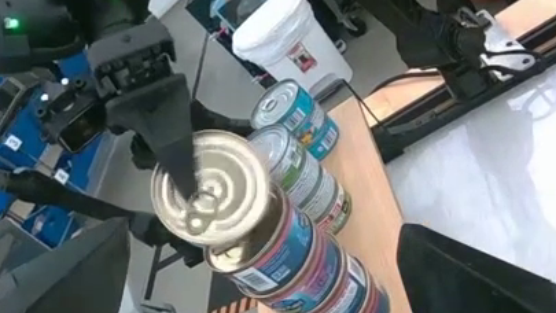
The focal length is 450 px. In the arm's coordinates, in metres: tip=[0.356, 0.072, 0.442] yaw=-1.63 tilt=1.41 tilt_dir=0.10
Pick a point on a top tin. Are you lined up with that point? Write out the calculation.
Top tin: at (213, 192)
Spot straight below the gripper: below the picture
Offset right in the picture ≈ -0.104 m
Offset up in the picture ≈ 0.180 m
Picture right, in the arm's axes = (cos(yaw), sin(yaw)) = (cos(-1.63), sin(-1.63)) = (-0.059, -0.998)
Picture up, in the arm's axes = (-sin(yaw), cos(yaw)) = (0.998, -0.059)
Move = offset right · picture right + offset up · picture up = -0.104 · (-0.059, -0.998) + 0.180 · (0.998, -0.059) = (0.186, 0.093) m
Target = tip + move = (0.356, 0.072) + (0.186, 0.093) = (0.542, 0.165) m
Distance to move = √(0.186² + 0.093²) = 0.208 m
Lined up (within 0.02 m)? 0.208 ≥ 0.02, so no
